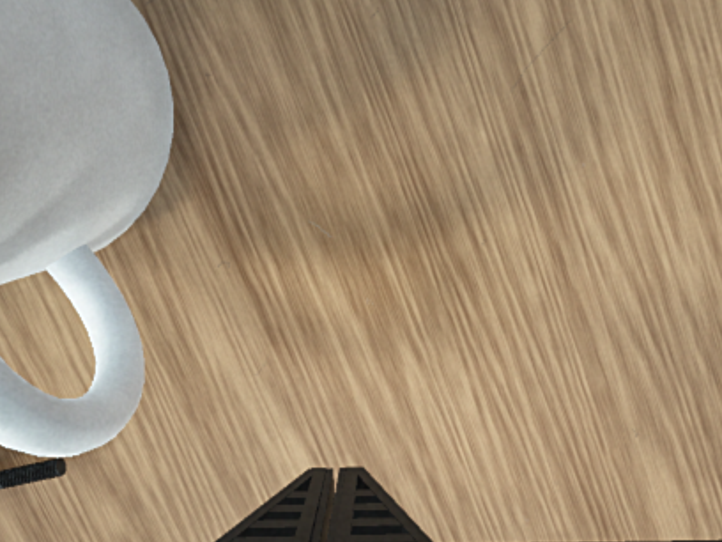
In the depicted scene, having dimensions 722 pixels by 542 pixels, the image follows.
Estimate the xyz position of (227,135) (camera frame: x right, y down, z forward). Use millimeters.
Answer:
(-34, -34, 163)

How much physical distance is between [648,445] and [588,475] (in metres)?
0.018

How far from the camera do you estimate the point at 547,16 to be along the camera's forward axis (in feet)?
0.513

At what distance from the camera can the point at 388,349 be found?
0.171 metres

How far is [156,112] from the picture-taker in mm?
151

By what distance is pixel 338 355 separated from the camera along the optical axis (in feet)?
0.564

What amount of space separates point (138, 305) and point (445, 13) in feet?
0.354

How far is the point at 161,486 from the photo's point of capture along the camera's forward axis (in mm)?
180

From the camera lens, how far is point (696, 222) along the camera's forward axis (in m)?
0.163

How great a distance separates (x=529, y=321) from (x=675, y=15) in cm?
8.4

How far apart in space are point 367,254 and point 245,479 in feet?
0.235

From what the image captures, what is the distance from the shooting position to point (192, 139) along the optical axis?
0.164m

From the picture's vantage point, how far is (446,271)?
167 millimetres

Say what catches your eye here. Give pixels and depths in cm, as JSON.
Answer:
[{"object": "mug", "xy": [38, 172], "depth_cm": 10.5}]

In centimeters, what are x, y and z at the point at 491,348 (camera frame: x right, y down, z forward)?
(3.5, 2.1, 17.0)
